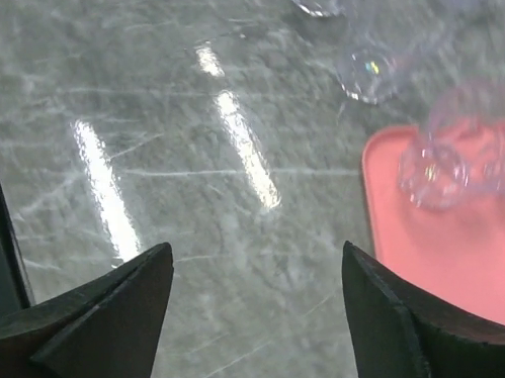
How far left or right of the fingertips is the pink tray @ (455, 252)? Something like 16.8 cm right.
